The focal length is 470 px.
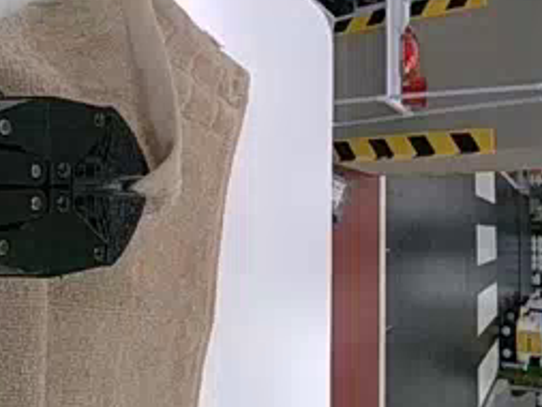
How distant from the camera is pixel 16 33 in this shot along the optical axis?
24.0 cm

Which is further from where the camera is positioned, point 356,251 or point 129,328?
point 356,251

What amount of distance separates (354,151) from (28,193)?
6.923ft

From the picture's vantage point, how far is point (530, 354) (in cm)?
743.6

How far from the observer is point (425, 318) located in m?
3.85

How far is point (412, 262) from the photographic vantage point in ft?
11.76

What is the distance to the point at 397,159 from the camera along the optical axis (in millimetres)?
2129

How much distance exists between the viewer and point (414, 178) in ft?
12.09

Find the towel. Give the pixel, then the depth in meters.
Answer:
(189, 221), 0.346 meters

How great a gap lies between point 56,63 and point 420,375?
400.4cm

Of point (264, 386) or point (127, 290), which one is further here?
point (264, 386)

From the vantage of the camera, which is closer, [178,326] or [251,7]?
[178,326]

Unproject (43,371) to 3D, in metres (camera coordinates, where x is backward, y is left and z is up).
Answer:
(-0.243, 0.114, -0.085)

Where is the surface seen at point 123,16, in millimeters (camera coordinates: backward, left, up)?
(-268, 85, 108)

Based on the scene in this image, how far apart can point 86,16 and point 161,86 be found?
0.05m

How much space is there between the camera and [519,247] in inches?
410.82

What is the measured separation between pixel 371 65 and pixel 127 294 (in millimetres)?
2052

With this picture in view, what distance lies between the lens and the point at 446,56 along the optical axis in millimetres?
1956
